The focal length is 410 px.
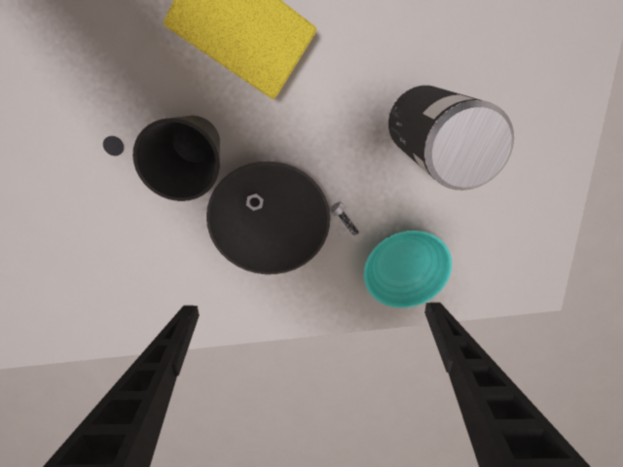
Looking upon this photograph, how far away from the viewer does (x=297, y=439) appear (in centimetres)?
180.9

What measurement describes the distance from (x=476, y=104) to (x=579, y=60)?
0.194 m

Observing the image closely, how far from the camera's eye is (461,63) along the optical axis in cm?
38.4

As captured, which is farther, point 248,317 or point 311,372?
point 311,372

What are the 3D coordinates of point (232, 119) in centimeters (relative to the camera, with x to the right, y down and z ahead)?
(-7.6, -11.0, 39.2)

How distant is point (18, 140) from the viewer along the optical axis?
387mm

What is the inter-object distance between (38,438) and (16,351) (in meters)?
1.615

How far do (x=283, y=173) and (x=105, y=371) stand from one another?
152.3cm

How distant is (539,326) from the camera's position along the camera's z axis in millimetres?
1623

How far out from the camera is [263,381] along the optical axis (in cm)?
165.3

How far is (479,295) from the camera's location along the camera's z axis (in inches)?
19.65

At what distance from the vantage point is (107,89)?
0.373 meters

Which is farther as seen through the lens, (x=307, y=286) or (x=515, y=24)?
(x=307, y=286)

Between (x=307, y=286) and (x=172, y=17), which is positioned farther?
(x=307, y=286)

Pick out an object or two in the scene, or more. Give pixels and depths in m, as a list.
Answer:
- bolt (343, 216): 0.431 m
- coin (113, 145): 0.393 m
- can (452, 135): 0.288 m
- nut (254, 205): 0.422 m
- cup (178, 157): 0.396 m
- sponge (245, 37): 0.330 m

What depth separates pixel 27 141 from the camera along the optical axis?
38.8cm

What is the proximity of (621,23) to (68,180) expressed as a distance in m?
0.550

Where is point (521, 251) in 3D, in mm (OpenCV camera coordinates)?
(246, 21, 476)
